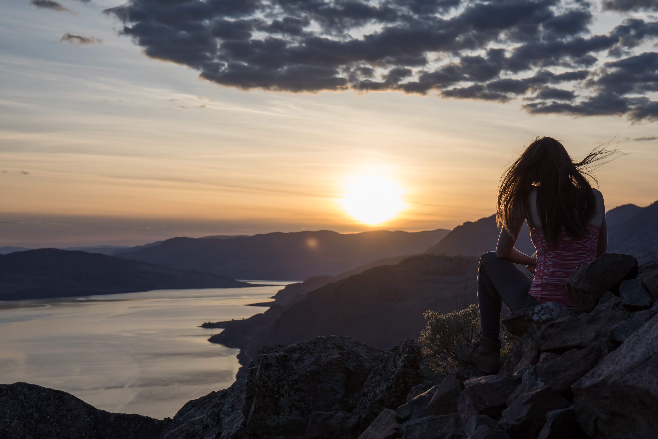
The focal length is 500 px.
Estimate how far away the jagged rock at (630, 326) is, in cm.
367.0
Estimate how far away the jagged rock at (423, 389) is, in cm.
537.9
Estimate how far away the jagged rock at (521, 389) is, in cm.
374.2
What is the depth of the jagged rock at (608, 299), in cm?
448.4
